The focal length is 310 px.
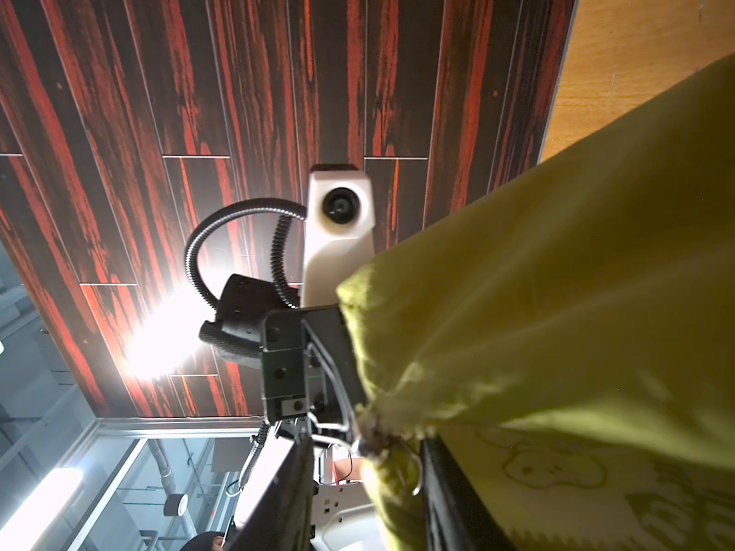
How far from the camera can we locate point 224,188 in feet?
1.76

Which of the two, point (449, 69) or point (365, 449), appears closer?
point (365, 449)

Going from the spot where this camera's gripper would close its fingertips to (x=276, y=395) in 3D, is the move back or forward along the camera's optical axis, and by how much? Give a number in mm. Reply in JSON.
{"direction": "forward", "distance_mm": 86}

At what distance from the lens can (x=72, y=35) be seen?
1.419ft

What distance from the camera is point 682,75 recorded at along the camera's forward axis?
0.27 metres

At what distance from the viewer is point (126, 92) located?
46.6cm

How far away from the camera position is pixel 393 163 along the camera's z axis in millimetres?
535

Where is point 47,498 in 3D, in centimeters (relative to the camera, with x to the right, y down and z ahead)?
(-63.8, 41.5, 60.3)

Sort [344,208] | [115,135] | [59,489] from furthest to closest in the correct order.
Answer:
[59,489] > [115,135] > [344,208]

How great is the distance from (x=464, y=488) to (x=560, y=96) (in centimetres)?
50.9

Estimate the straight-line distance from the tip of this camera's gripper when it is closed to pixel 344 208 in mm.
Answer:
111

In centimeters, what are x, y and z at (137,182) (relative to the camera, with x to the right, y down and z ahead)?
(-39.9, -15.2, 52.4)

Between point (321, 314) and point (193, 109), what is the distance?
481 millimetres

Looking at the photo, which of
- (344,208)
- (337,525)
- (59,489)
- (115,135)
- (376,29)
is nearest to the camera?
(344,208)

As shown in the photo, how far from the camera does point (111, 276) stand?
23.59 inches

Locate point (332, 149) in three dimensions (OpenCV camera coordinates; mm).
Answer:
(-58, -201, 519)

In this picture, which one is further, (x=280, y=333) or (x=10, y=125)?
(x=10, y=125)

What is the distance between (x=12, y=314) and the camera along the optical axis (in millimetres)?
1945

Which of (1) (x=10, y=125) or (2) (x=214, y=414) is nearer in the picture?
(1) (x=10, y=125)

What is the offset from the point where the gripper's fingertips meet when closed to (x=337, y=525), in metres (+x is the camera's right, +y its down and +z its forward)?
(-0.037, 0.259, 0.310)

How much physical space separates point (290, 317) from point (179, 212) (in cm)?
49.5

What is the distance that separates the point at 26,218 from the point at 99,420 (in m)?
0.50

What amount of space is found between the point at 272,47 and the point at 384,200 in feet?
0.92

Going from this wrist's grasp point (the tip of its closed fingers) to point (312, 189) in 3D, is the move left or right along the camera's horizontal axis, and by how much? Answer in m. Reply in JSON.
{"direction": "left", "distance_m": 0.027}

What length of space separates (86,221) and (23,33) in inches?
10.28

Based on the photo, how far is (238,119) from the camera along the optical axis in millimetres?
490

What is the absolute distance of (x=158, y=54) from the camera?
1.469 feet
